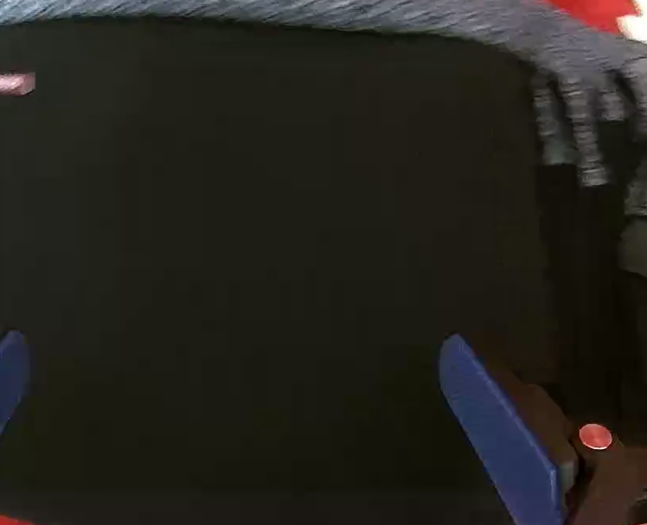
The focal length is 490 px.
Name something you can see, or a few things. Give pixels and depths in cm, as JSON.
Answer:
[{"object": "folded black pants", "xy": [188, 241], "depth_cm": 16.0}]

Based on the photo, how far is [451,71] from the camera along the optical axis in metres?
0.184

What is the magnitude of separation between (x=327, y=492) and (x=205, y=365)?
0.062 m

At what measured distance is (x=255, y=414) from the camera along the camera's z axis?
0.159m

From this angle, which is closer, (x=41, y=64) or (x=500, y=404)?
(x=500, y=404)

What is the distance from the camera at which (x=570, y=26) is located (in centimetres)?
19.2

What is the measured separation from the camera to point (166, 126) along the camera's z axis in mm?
162

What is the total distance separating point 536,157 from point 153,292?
0.511 feet

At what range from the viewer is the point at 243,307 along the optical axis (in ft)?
0.531

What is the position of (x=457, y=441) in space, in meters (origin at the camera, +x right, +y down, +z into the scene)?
(0.050, 0.065, 0.168)

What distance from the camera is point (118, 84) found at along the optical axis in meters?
0.160

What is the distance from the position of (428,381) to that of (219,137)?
0.113 meters

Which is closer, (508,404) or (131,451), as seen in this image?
(508,404)

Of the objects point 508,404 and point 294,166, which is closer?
point 508,404

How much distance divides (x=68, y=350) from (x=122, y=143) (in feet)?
0.246

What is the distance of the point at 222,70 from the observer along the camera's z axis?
16.7cm

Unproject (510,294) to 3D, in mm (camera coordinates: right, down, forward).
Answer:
(71, 14, 178)

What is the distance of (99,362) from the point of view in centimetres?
15.1
